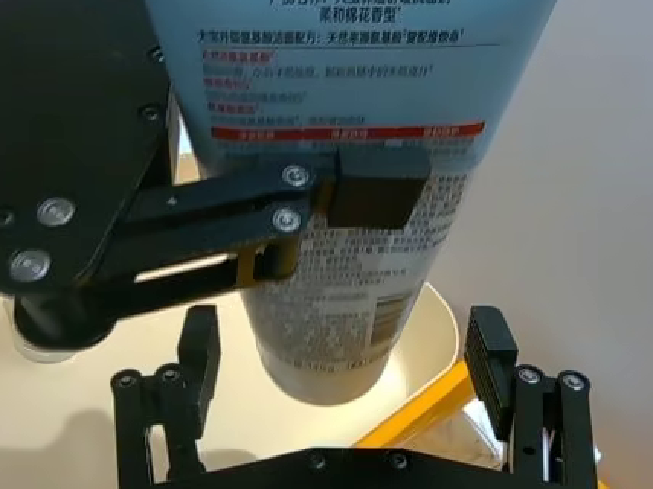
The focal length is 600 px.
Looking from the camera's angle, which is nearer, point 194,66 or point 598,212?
point 194,66

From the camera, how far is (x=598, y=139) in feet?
1.10

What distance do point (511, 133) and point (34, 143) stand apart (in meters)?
0.32

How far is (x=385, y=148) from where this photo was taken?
0.11 metres

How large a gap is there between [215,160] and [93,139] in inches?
0.88

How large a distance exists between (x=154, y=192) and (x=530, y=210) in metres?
0.32

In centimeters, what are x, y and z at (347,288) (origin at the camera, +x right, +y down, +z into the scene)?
(0.5, 1.0, 13.9)

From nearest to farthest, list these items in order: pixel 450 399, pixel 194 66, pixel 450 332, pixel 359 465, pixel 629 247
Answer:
pixel 194 66 < pixel 359 465 < pixel 629 247 < pixel 450 399 < pixel 450 332

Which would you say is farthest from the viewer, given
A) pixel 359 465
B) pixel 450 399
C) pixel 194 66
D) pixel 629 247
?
pixel 450 399

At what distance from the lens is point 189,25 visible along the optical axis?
9.3 cm

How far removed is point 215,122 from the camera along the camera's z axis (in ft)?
0.34

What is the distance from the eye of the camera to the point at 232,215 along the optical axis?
9.9 cm

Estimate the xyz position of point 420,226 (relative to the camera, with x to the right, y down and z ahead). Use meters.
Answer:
(0.019, -0.004, 0.124)

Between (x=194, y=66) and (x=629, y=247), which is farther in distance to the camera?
(x=629, y=247)

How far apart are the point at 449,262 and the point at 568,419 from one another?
0.985 ft

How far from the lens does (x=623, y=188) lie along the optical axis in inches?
13.13

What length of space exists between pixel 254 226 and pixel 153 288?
0.02 metres

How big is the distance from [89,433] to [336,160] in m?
0.33

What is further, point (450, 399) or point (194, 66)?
point (450, 399)

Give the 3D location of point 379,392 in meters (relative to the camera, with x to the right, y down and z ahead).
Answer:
(0.040, 0.112, 0.464)

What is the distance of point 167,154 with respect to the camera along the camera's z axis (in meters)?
0.10

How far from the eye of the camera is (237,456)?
397 mm

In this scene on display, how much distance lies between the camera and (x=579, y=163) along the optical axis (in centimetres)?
34.7
